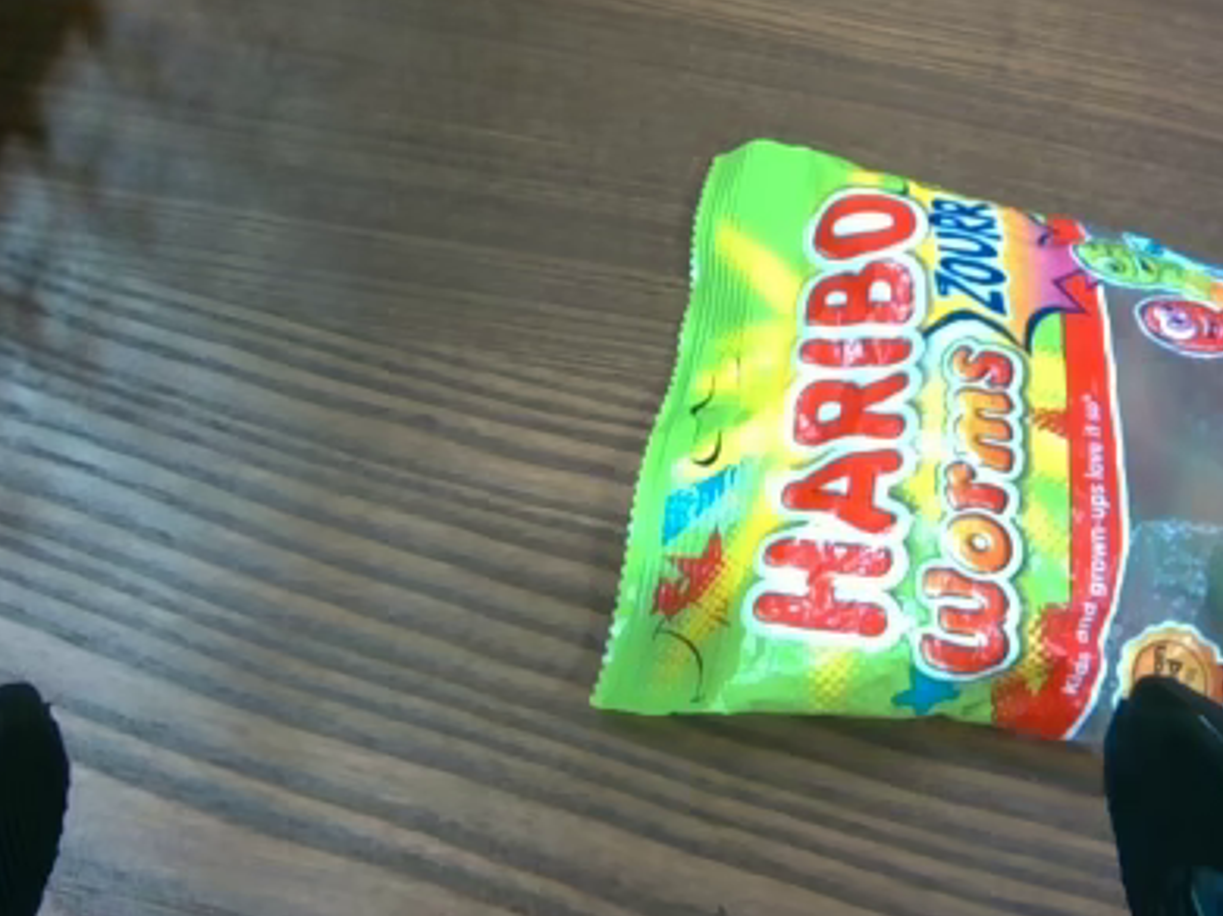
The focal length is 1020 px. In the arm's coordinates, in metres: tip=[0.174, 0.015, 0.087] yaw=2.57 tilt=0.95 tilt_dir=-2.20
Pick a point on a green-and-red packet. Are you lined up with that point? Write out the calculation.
Green-and-red packet: pixel (1061, 459)
Spot straight below the gripper: (539, 825)
Offset right in the picture ≈ 0.092 m
Offset up in the picture ≈ 0.059 m
Picture right, in the arm's axes = (cos(yaw), sin(yaw)) = (cos(2.57), sin(2.57)) = (-0.841, 0.541)
Picture up, in the arm's axes = (-sin(yaw), cos(yaw)) = (-0.541, -0.841)
Move = offset right × picture right + offset up × picture up = 0.092 × (-0.841, 0.541) + 0.059 × (-0.541, -0.841) = (-0.109, 0.000) m
New position = tip + move = (0.174, 0.015) + (-0.109, 0.000) = (0.065, 0.015) m
Distance to move = √((-0.109)² + 0.000²) = 0.109 m
Lined up (within 0.02 m)? 0.109 ≥ 0.02, so no
